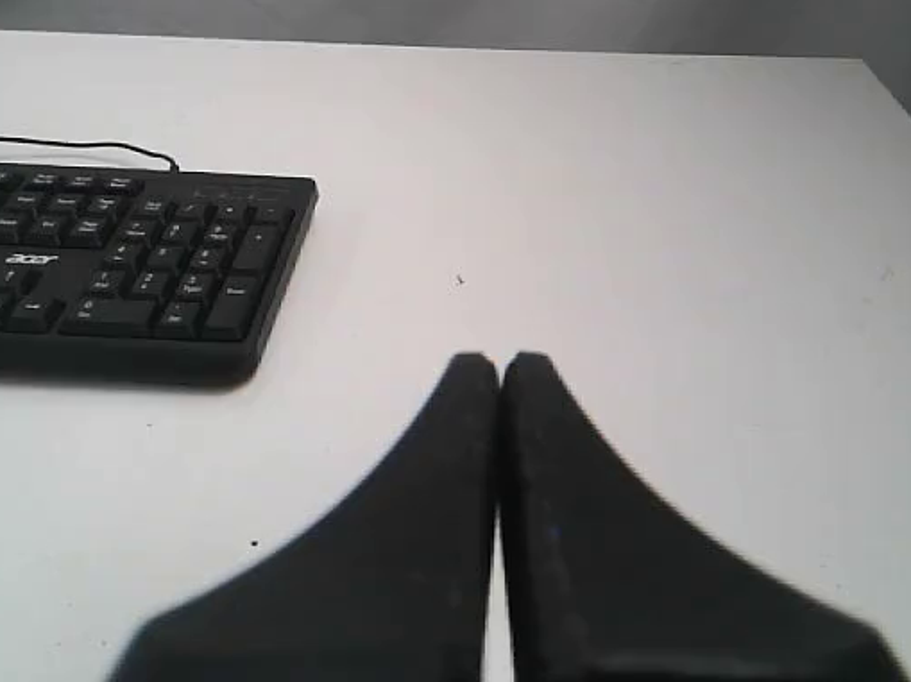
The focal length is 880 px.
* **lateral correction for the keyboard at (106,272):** Left.
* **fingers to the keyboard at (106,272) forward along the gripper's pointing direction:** 9.5 in.
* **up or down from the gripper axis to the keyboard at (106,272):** Down.
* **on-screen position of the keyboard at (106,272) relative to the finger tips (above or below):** Above.
